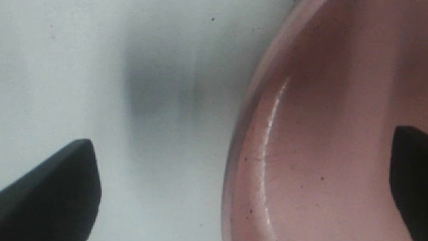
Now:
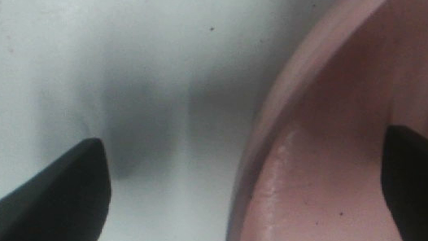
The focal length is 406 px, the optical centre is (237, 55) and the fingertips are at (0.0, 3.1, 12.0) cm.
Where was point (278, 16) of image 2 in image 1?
[266, 9]
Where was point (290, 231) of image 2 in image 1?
[280, 192]
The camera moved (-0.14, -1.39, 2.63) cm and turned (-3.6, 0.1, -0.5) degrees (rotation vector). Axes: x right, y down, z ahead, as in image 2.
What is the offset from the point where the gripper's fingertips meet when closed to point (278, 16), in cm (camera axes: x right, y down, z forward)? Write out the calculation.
Same point in image 1: (266, 9)
Lens distortion: small
Without the rotation = (266, 9) rotated by (3.6, -0.1, 0.5) degrees = (266, -17)
Shift in y = -17 - 16 = -33 px
Pixels from centre = -17 - 55 = -72 px
Depth = (focal length × move down - pixels from centre × move ahead) / shift = (406 × (-1.39) - (-72) × 2.63) / (-33) = (-564.34 - (-189.36)) / (-33) = -374.98 / (-33) = 11.4 cm
Right of the camera = (x - centre x) × depth / focal length = (278 - 237) × 11.4 / 406 = 1.2 cm
Down from the camera = (y - centre y) × depth / focal length = (16 - 55) × 11.4 / 406 = -1.1 cm
From the fingertips = (right, down, depth) - fingertips = (1.2, -1.1, 11.4) - (0.0, 3.1, 12.0) = (1.2, -4.2, -0.6) cm
Would the fingertips close on that exact spot? no
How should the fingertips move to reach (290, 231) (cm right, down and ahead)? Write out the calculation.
Same point in image 1: (280, 192)
Lens distortion: small
Without the rotation = (280, 192) rotated by (3.6, -0.1, 0.5) degrees = (277, 164)
Shift in y = 164 - 231 = -67 px
Pixels from centre = 164 - 55 = 109 px
Depth = (focal length × move down - pixels from centre × move ahead) / shift = (406 × (-1.39) - 109 × 2.63) / (-67) = (-564.34 - 286.67) / (-67) = -851.01 / (-67) = 12.7 cm
Right of the camera = (x - centre x) × depth / focal length = (290 - 237) × 12.7 / 406 = 1.7 cm
Down from the camera = (y - centre y) × depth / focal length = (231 - 55) × 12.7 / 406 = 5.5 cm
From the fingertips = (right, down, depth) - fingertips = (1.7, 5.5, 12.7) - (0.0, 3.1, 12.0) = (1.7, 2.4, 0.7) cm
Would the fingertips close on that exact spot? no
